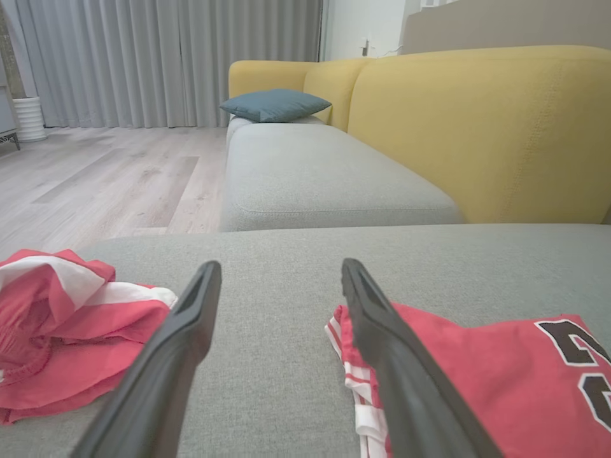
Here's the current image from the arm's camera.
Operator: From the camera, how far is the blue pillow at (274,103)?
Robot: It's about 67.1 in away.
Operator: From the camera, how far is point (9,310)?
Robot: It's about 7.2 in away.
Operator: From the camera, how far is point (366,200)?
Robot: It's about 28.2 in away.
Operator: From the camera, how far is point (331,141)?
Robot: It's about 48.2 in away.
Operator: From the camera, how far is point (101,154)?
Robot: It's about 89.7 in away.
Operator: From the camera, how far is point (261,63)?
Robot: It's about 106.3 in away.
